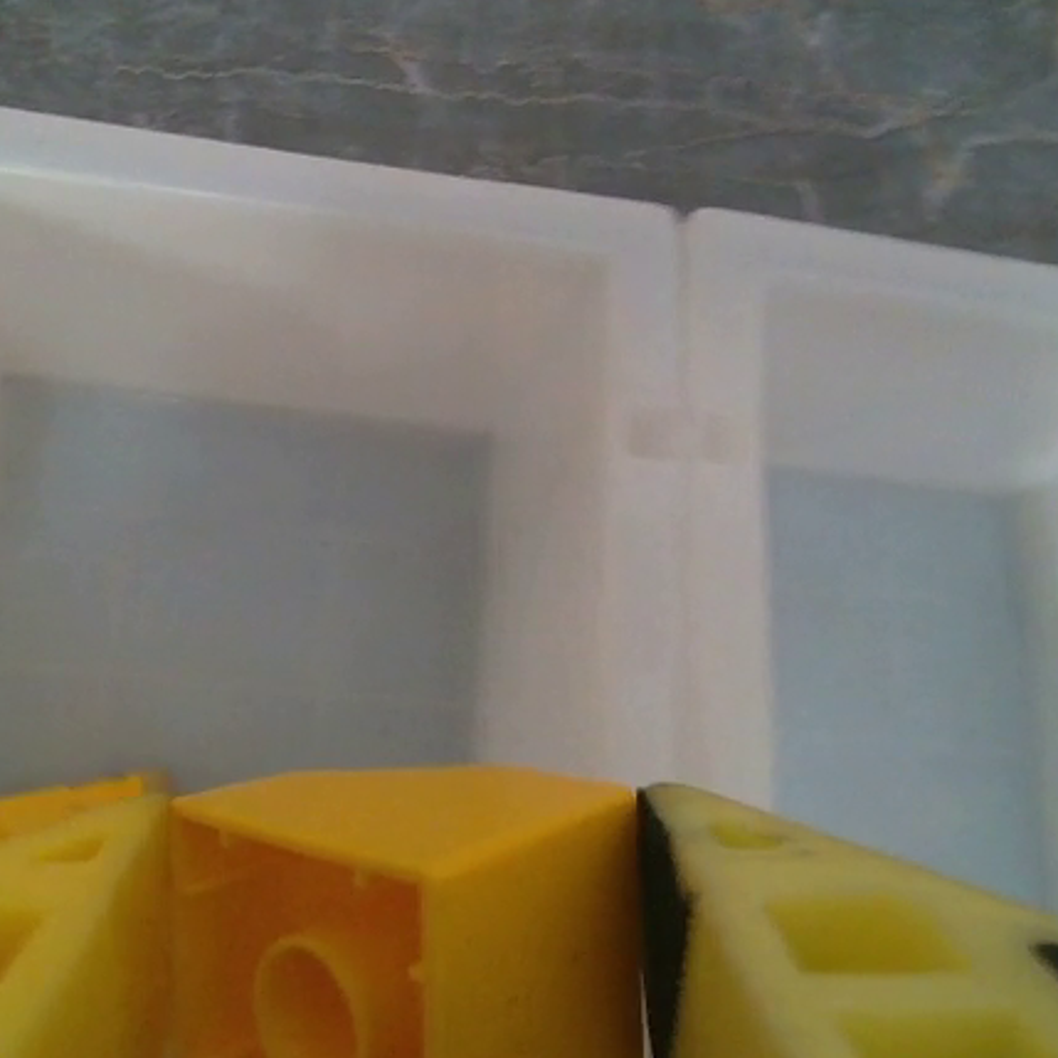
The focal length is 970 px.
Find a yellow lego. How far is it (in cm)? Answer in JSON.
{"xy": [400, 918], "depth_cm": 7.2}
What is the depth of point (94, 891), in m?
0.071
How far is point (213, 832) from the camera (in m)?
0.084
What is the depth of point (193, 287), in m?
0.149
